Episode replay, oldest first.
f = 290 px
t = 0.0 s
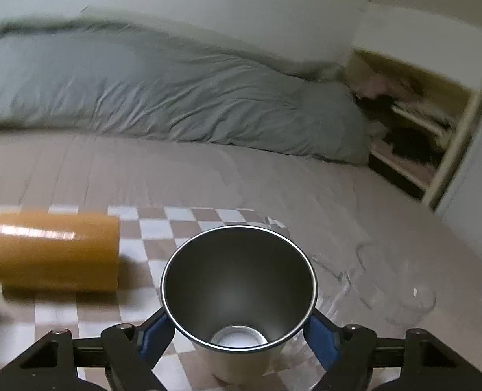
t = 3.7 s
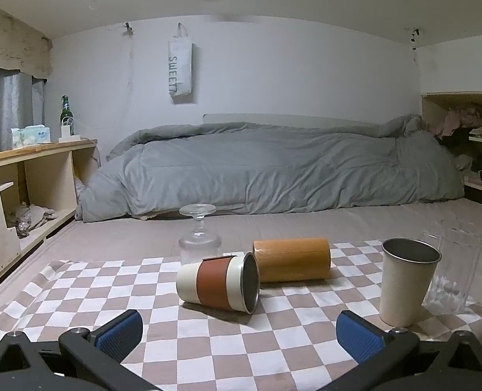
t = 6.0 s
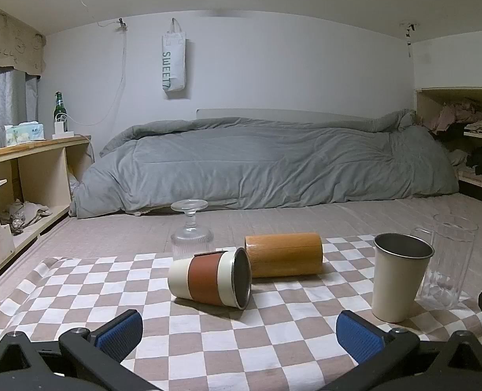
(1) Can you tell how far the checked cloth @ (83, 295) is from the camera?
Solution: About 401 mm from the camera.
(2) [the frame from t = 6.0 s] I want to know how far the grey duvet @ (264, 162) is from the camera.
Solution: 1212 mm.
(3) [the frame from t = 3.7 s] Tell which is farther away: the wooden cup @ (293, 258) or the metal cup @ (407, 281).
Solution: The wooden cup, by depth.
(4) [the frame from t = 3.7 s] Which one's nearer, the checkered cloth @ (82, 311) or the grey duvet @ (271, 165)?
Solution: It's the checkered cloth.
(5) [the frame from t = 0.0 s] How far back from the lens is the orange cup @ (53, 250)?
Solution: Maybe 198 mm.
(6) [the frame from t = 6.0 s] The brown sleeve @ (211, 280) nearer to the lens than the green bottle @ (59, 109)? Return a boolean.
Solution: true
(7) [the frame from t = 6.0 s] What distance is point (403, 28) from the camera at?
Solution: That's 1329 mm.
